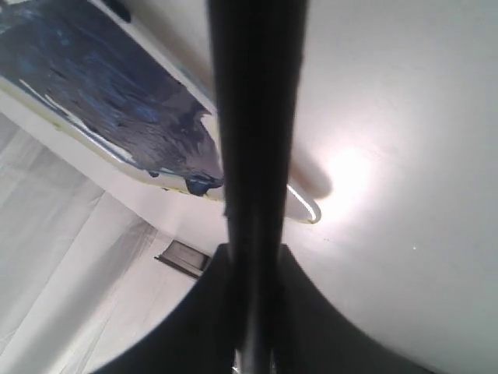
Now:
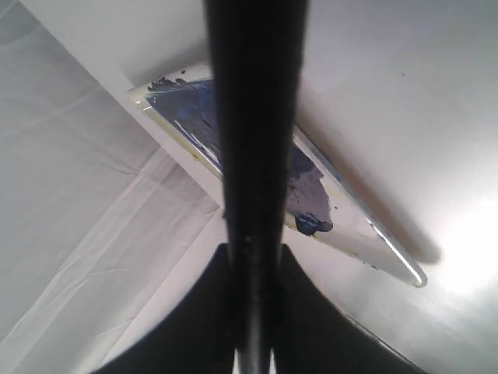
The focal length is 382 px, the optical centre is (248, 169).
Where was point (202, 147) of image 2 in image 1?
[62, 111]
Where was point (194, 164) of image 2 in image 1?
[62, 141]
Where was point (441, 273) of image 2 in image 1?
[333, 204]
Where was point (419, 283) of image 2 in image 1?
[314, 218]
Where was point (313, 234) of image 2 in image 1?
[206, 193]
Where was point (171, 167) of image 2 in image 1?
[38, 151]
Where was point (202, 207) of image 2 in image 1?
[84, 194]
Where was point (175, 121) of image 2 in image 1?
[21, 80]
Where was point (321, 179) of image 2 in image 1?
[202, 119]
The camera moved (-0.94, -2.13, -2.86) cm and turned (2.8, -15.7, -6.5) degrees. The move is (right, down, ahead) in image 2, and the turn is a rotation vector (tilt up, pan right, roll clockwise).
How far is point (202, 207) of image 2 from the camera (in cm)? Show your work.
Same point in image 1: (84, 194)
Lens distortion: small
Without the rotation = (84, 194) rotated by (-2.8, 15.7, 6.5) degrees = (194, 199)
Shift in x = 194 - 202 = -8 px, too small to triangulate
Estimated depth: about 87.7 cm
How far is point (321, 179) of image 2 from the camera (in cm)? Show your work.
Same point in image 1: (202, 119)
Lens distortion: small
Without the rotation = (202, 119) rotated by (-2.8, 15.7, 6.5) degrees = (312, 139)
Shift in y = 139 - 179 = -40 px
Pixels from centre = 139 - 169 = -30 px
Depth = (focal length * move down - pixels from centre * move ahead) / shift = (382 * (-2.13) - (-30) * (-2.86)) / (-40) = (-813.66 - 85.8) / (-40) = -899.46 / (-40) = 22.5 cm
